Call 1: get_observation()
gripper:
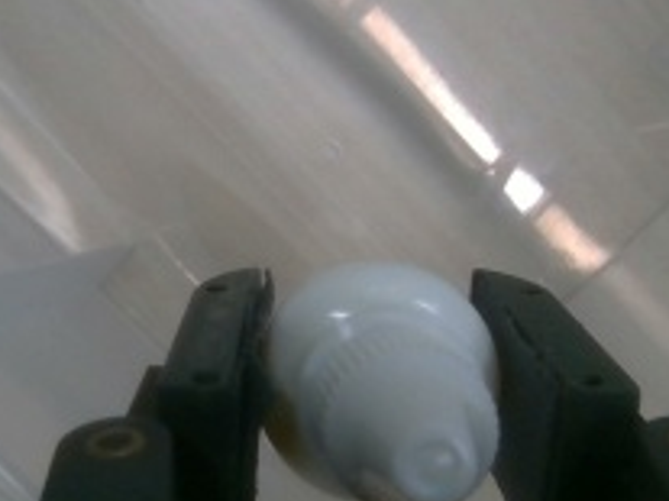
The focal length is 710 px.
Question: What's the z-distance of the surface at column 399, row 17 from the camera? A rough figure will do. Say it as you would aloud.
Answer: Eighteen centimetres.

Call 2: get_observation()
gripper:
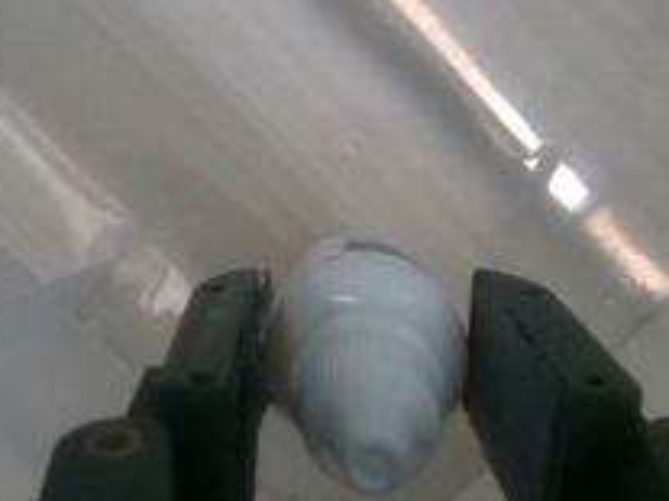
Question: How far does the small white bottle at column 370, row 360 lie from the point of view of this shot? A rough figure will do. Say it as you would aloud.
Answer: Eight centimetres.

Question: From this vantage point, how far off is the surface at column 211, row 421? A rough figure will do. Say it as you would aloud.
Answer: Seven centimetres.

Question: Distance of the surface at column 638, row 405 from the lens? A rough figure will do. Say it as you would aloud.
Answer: Seven centimetres.

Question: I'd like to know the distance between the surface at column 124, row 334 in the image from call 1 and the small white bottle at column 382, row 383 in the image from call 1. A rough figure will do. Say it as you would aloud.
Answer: Thirteen centimetres.

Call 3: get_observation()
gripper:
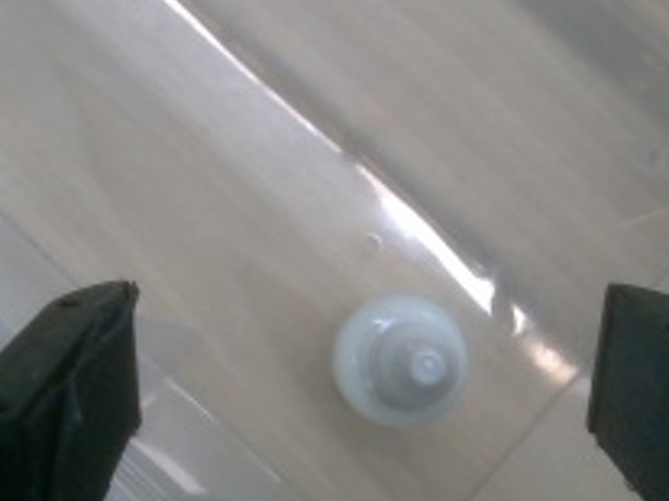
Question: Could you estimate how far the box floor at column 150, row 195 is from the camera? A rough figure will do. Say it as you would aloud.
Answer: Twenty-one centimetres.

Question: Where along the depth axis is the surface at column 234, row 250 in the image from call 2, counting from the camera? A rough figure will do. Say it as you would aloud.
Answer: Sixteen centimetres.

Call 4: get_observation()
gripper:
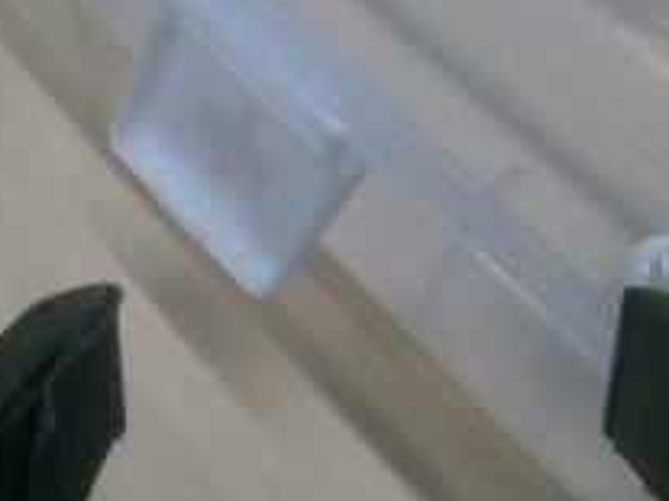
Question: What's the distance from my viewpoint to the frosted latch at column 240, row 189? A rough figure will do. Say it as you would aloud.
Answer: Nineteen centimetres.

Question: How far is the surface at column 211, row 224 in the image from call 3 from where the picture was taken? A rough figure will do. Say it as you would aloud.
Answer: Twenty-one centimetres.

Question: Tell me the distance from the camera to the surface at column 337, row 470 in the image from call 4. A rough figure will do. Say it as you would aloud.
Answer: Twenty-two centimetres.

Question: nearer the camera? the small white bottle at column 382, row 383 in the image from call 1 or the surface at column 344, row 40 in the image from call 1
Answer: The small white bottle at column 382, row 383 in the image from call 1.

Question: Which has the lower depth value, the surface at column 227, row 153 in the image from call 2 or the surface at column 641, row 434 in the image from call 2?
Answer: The surface at column 641, row 434 in the image from call 2.

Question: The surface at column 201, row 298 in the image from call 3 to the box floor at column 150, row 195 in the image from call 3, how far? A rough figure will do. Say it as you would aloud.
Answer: Four centimetres.

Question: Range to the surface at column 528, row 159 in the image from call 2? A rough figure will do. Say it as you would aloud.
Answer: Fifteen centimetres.

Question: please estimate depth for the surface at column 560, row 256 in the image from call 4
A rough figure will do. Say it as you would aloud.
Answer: Twenty-five centimetres.

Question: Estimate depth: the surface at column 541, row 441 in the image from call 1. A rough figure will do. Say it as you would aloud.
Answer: Eight centimetres.

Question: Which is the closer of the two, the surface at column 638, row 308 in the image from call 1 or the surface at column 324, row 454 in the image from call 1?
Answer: The surface at column 324, row 454 in the image from call 1.

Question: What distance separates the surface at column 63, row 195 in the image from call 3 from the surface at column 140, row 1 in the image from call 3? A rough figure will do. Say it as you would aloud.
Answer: Seven centimetres.

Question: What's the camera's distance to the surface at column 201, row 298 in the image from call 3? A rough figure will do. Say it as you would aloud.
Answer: Twenty-one centimetres.

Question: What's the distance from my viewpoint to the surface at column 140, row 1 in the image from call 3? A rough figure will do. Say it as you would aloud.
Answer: Twenty-two centimetres.

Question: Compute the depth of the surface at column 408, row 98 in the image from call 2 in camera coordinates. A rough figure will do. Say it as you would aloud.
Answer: Fifteen centimetres.

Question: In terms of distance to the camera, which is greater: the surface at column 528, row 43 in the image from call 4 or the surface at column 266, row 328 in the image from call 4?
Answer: The surface at column 528, row 43 in the image from call 4.

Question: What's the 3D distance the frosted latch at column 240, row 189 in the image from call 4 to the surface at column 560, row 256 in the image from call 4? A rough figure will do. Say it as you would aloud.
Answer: Twelve centimetres.

